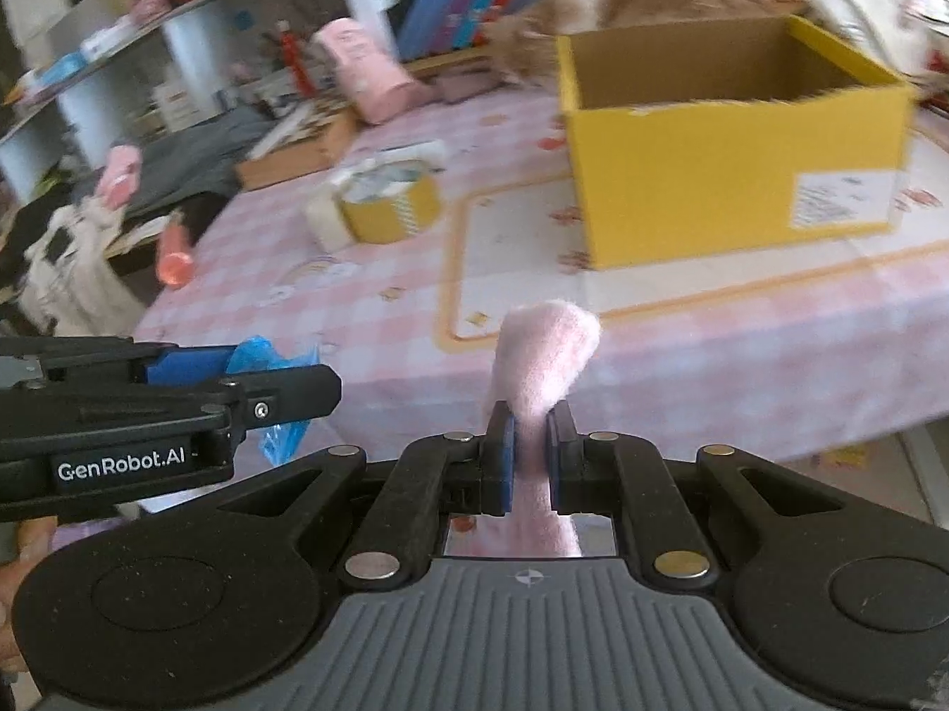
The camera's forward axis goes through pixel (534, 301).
Where in 3D space is the yellow tape roll, relative to the camera? Use the camera axes x right, y down, z forward and give the answer in cm.
(-11.6, -7.0, 43.5)
What would the coordinates of the bottle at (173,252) be in the camera's reference frame (x right, y down, z forward), in cm?
(-38.2, -3.8, 48.2)
